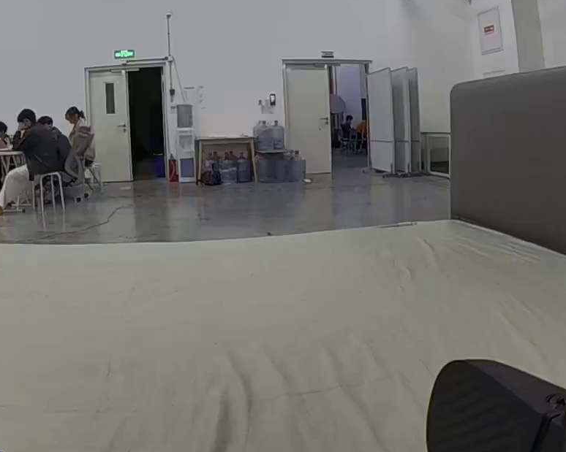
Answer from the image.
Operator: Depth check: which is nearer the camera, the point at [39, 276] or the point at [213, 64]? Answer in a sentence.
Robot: In this photo, of the point at [39, 276] and the point at [213, 64], the one closer to the camera is the point at [39, 276].
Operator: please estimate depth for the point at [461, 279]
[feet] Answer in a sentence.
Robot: In camera coordinates, the point at [461, 279] has a depth of 3.1 feet.
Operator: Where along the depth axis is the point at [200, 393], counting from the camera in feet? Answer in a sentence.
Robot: Judging by eye, the point at [200, 393] is 1.8 feet from the camera.
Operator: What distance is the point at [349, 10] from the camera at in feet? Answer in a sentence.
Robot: The distance from the camera to the point at [349, 10] is 23.5 feet.
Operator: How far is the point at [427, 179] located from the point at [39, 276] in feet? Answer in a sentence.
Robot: A string stretched from the point at [427, 179] to the point at [39, 276] would measure 20.7 feet.
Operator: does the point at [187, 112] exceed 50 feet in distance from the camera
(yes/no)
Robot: No.
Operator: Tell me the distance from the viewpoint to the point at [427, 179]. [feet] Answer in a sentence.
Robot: The point at [427, 179] appears at a camera distance of 21.2 feet.
